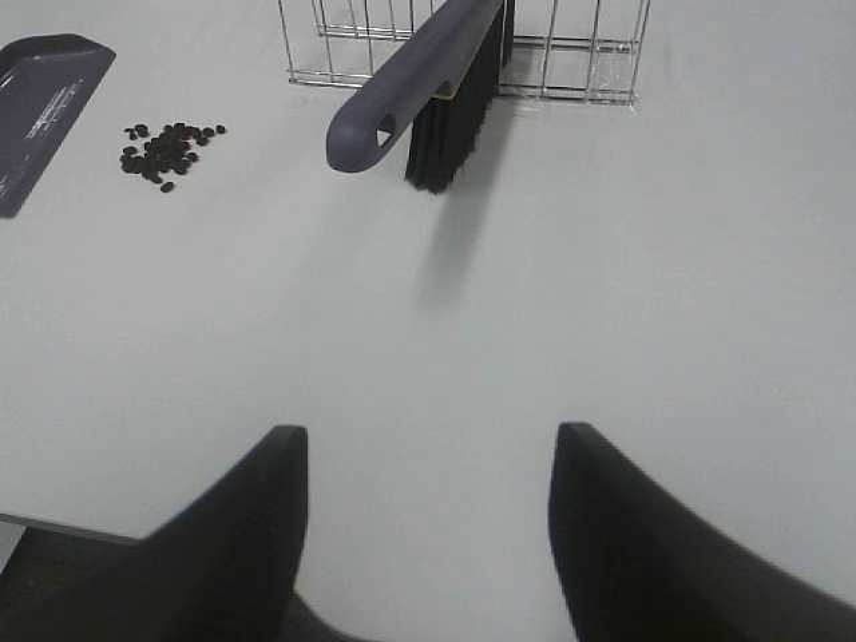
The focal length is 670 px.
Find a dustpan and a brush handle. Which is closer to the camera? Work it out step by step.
Dustpan: at (51, 74), depth ≈ 61.3 cm
Brush handle: at (430, 66), depth ≈ 36.9 cm
Depths: 36.9 < 61.3
Closer: brush handle
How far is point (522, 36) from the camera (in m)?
0.624
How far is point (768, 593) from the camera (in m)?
0.069
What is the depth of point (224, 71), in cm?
61.1
